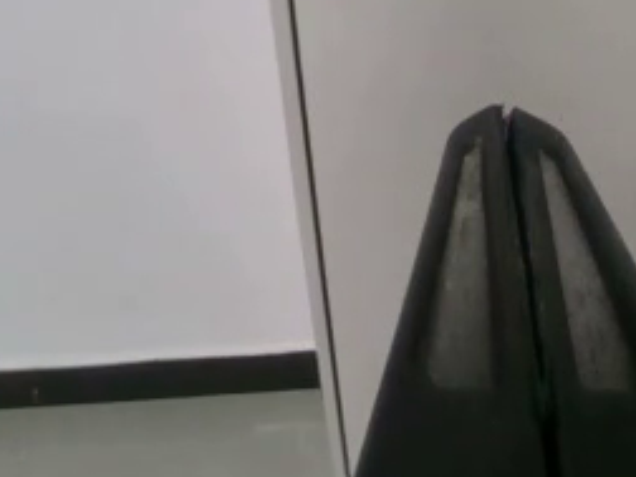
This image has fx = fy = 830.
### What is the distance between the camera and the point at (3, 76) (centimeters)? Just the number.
82.8

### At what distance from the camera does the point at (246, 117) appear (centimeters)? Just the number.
84.9

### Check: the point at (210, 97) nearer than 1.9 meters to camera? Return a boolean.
True

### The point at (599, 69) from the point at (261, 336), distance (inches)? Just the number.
27.3

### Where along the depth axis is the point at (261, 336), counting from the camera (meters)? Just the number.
1.082

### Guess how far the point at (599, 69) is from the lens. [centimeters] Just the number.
46.7

